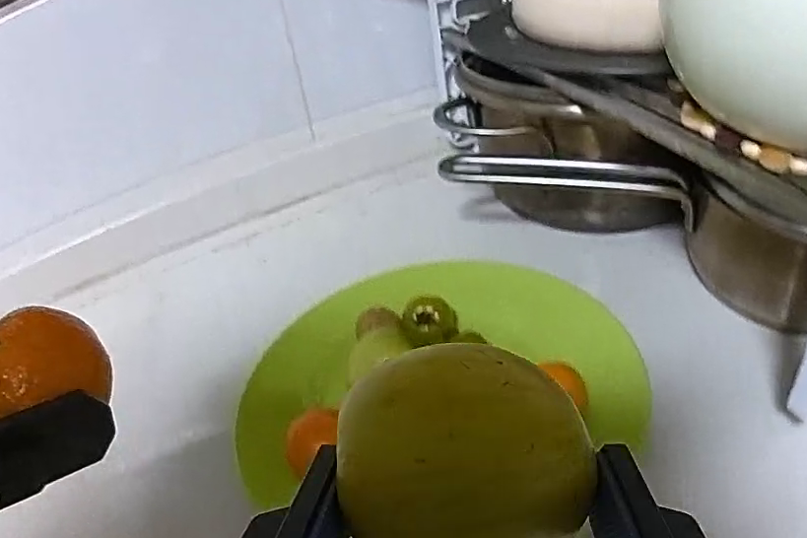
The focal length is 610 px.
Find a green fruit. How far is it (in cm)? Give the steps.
Position in the image: (377, 339)
Opposite edges: (348, 367), (403, 332)
Apparent span = sqrt((403 - 348)^2 + (367 - 332)^2) = 65 px
Real span: about 3.4 cm
Distance from the camera = focal length * real span / apparent span = 610 * 3.4 / 65 = 31.9 cm
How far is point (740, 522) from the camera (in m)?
0.25
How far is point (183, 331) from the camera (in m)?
0.40
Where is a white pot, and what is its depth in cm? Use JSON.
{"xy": [805, 1], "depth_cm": 19.6}
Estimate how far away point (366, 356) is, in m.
0.30
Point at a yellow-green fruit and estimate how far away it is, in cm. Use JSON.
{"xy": [465, 459], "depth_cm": 9.5}
